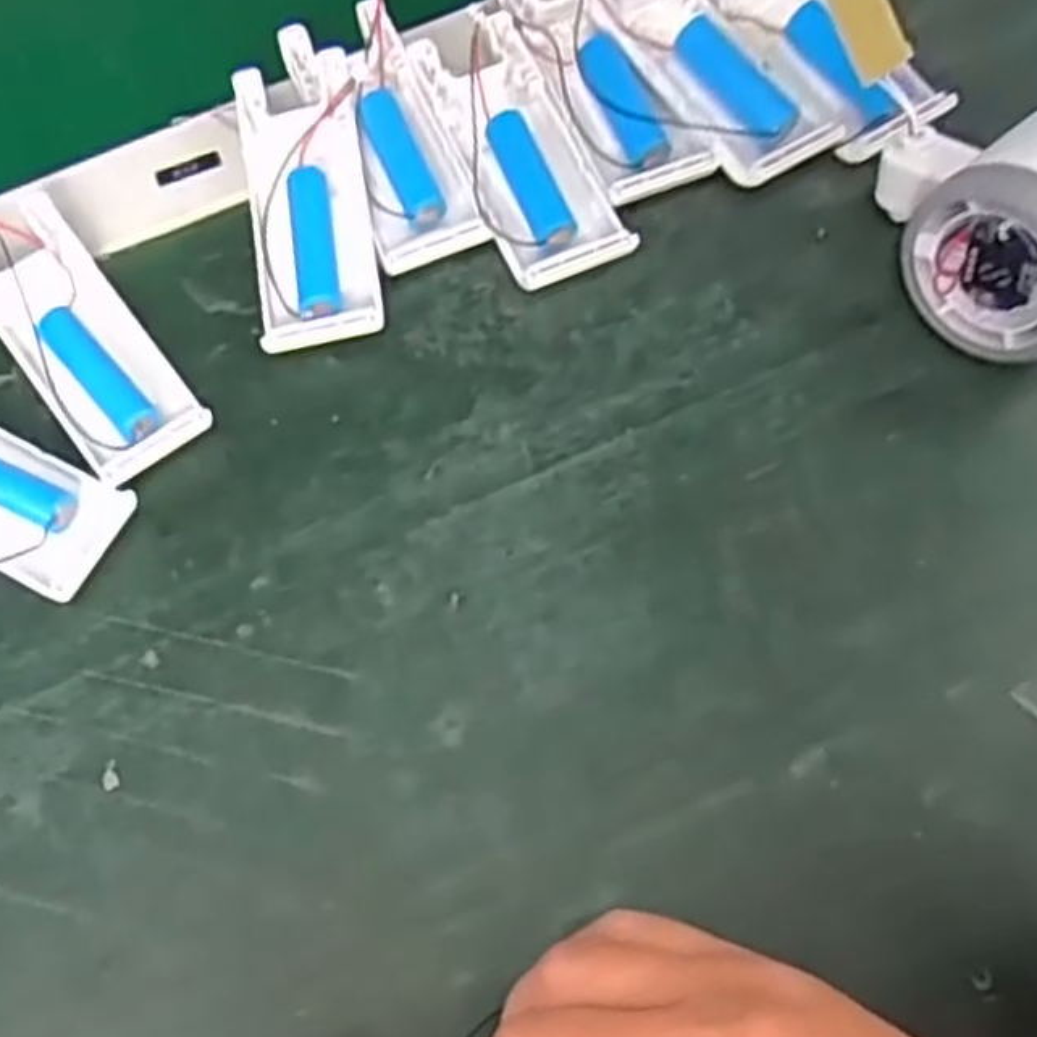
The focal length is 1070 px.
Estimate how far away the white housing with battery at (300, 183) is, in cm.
35.7
